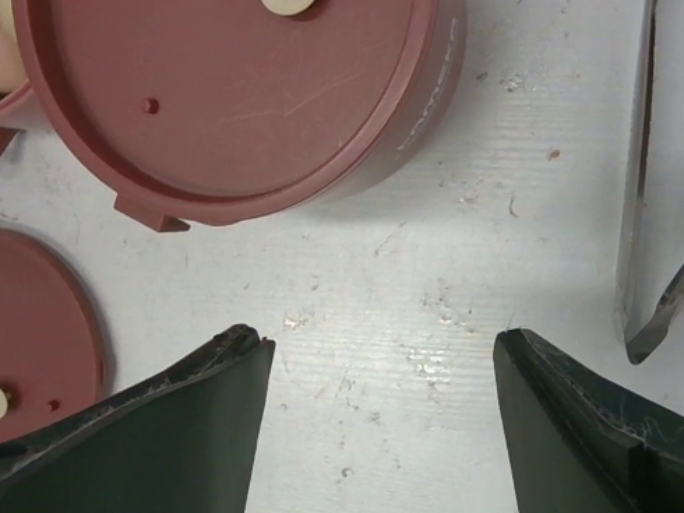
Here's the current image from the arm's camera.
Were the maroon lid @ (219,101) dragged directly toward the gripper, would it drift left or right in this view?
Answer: right
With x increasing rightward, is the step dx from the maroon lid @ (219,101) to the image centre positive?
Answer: yes
